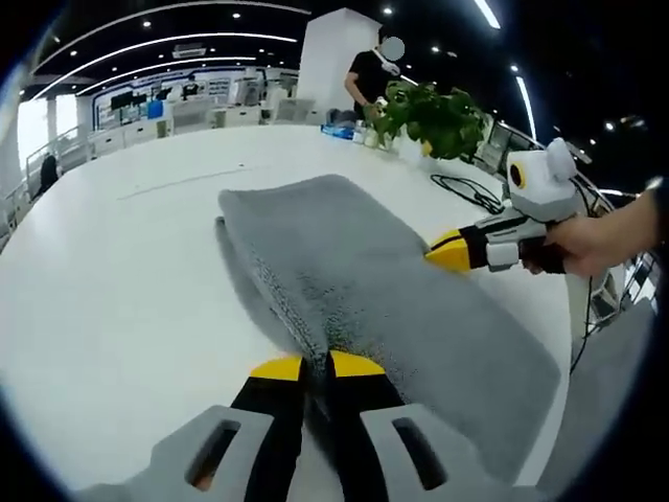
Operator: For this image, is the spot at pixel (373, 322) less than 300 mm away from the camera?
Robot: yes
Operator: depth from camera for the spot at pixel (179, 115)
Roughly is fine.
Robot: ~1675 mm
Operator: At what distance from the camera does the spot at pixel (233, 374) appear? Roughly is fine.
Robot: ~107 mm
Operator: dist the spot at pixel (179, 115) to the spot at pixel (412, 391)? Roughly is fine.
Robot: ~2805 mm
